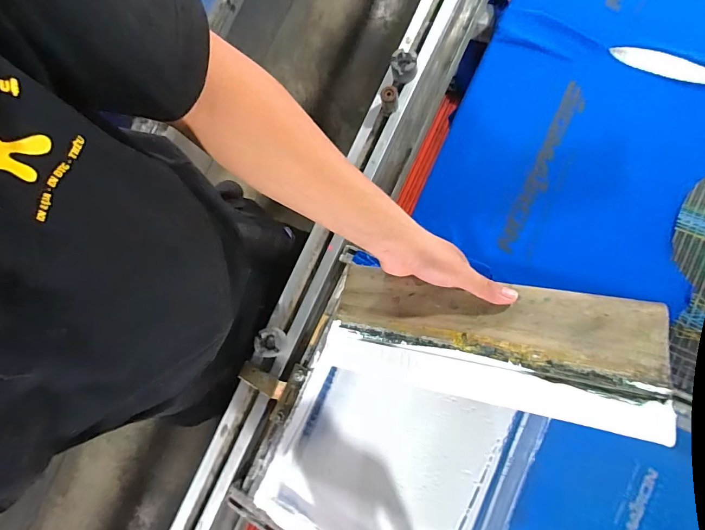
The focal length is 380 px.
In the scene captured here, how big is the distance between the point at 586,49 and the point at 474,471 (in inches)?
24.23

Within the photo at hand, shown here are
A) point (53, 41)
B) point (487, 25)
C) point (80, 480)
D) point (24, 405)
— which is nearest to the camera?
point (53, 41)

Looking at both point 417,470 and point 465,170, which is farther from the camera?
point 465,170

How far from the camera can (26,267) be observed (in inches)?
7.95

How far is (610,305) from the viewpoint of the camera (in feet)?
1.233

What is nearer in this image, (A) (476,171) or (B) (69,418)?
(B) (69,418)

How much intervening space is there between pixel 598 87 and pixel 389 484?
63.5 cm

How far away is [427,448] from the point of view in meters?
0.501

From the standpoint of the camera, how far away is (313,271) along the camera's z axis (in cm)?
57.4

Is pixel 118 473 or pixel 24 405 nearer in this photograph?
pixel 24 405

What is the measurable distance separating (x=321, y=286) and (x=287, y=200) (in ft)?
0.676

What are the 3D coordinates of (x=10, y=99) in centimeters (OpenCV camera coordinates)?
(-15.2, -7.4, 16.9)

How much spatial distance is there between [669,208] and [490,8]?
1.386ft

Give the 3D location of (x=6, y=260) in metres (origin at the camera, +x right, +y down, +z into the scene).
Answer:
(-0.174, -0.002, 0.191)

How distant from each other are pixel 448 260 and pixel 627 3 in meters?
0.529

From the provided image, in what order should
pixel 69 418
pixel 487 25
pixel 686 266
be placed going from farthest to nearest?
pixel 487 25 → pixel 686 266 → pixel 69 418

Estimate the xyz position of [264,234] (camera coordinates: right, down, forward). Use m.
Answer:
(-0.127, -0.044, 0.548)

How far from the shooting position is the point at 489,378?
1.269ft

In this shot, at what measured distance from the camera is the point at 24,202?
0.192m

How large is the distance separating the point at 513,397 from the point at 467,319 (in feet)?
0.291

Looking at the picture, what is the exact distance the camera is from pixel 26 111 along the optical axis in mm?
175

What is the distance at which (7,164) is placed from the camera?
0.181m

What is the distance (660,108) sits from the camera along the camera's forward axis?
536 mm
